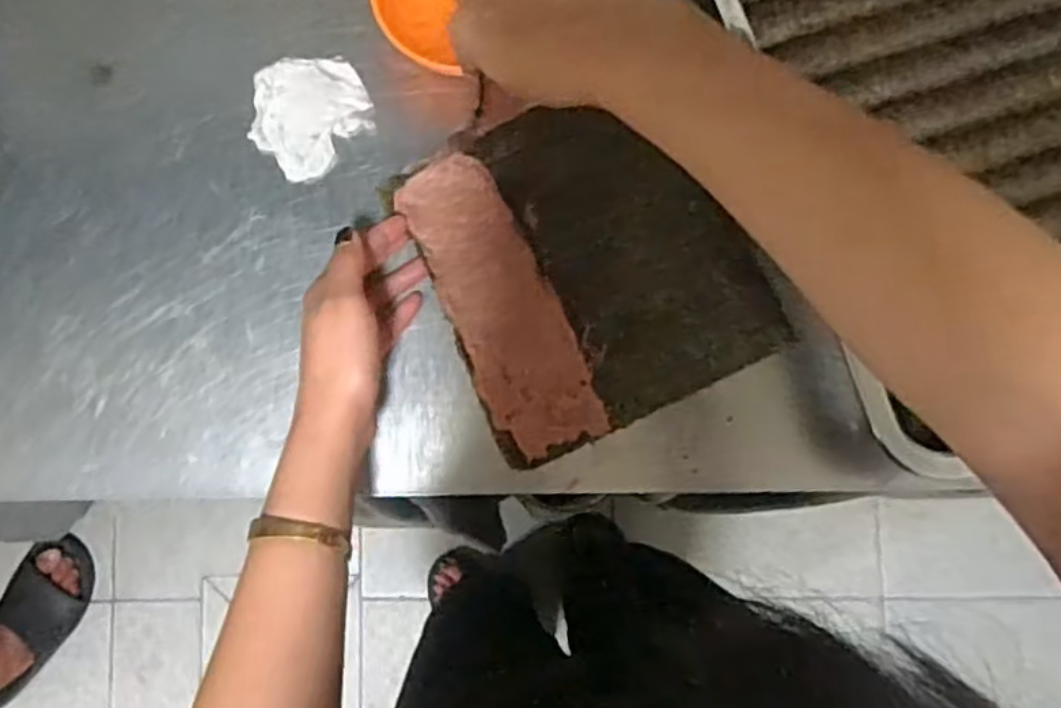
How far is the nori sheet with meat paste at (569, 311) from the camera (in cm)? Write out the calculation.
Edges: (523, 110), (661, 411)
True size ≈ 20.3 cm
Size in the image = √((661 - 523)² + (411 - 110)²) = 331 px
Focal length ≈ 830 px
Depth = focal length × true size / size in the image = 830 × 20.3 / 331 = 50.9 cm
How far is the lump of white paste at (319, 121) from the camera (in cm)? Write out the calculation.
Edges: (251, 121), (375, 121)
True size ≈ 7.9 cm
Size in the image = 375 - 251 = 124 px
Depth = focal length × true size / size in the image = 830 × 7.9 / 124 = 52.9 cm
